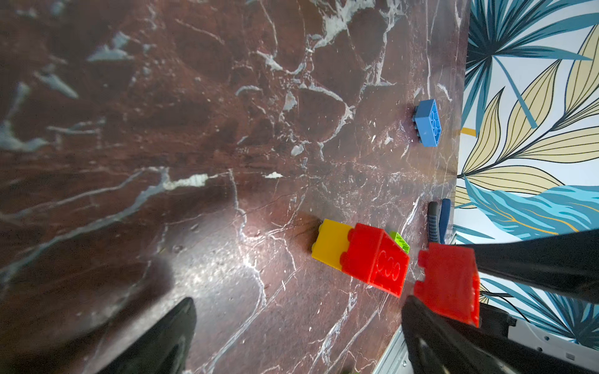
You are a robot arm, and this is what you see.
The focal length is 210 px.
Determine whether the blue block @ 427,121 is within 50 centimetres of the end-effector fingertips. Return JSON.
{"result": true}
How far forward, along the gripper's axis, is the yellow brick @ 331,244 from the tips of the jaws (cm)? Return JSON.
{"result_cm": 6.4}
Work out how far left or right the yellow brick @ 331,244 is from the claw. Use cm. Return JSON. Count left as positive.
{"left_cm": -2.5}
